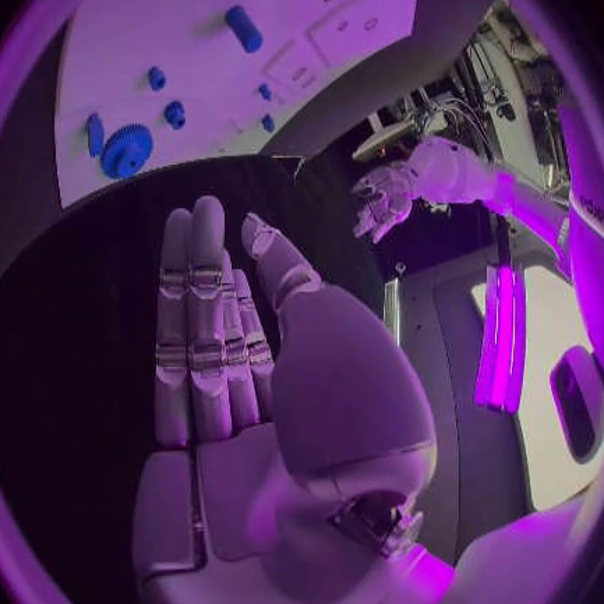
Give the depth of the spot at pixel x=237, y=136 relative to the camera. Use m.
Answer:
Roughly 0.273 m
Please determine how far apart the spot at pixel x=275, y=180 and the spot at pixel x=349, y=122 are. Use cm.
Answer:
Roughly 57.5 cm
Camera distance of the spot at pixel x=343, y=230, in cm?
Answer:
Roughly 174.5 cm
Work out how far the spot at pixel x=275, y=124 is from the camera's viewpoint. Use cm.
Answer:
Roughly 31.6 cm
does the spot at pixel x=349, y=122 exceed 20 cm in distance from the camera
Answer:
Yes
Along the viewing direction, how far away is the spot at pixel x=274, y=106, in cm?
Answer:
Roughly 25.5 cm
